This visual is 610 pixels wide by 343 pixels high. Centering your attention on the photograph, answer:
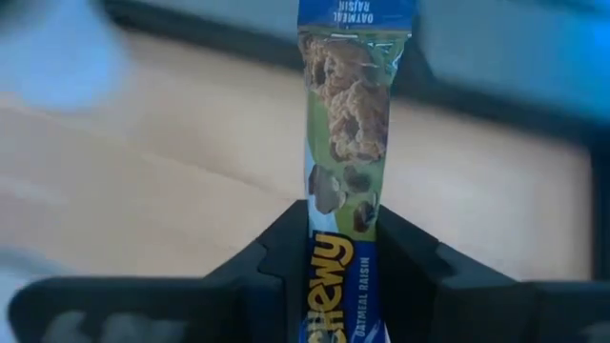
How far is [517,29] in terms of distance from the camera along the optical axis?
0.810ft

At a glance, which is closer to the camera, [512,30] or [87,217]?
[87,217]

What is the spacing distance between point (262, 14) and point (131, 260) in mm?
206

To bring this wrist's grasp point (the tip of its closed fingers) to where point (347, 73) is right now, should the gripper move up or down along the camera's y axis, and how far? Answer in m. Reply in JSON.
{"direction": "up", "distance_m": 0.045}

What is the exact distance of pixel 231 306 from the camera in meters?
0.034

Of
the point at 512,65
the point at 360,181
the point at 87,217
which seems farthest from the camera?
the point at 512,65

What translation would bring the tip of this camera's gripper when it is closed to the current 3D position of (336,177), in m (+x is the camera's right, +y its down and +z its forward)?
(-0.002, -0.016, -0.024)

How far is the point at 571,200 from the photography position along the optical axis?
0.697ft

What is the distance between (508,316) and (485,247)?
18.9 cm

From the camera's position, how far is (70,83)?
234mm

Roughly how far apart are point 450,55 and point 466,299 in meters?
0.226

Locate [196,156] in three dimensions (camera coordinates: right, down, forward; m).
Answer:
(-0.078, -0.010, 0.224)

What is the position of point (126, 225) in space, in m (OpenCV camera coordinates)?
(-0.120, 0.037, 0.206)

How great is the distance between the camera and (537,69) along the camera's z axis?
0.232 metres

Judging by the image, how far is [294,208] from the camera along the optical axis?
0.099 meters

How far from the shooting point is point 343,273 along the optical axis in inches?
3.23

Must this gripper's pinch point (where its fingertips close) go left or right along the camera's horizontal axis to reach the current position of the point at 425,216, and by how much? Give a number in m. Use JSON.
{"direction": "right", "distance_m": 0.071}

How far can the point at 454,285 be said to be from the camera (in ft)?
0.186

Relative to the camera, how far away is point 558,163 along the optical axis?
0.222 meters

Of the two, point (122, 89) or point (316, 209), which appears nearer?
point (316, 209)

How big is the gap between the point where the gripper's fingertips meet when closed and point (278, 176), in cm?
11.4

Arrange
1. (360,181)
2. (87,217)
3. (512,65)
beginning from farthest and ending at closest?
(512,65), (87,217), (360,181)

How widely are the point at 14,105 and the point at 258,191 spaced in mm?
204

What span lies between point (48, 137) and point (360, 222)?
25.5cm

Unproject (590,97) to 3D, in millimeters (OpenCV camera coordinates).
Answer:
(208, -53, 223)

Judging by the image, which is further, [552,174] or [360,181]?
[552,174]

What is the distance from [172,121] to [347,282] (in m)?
0.199
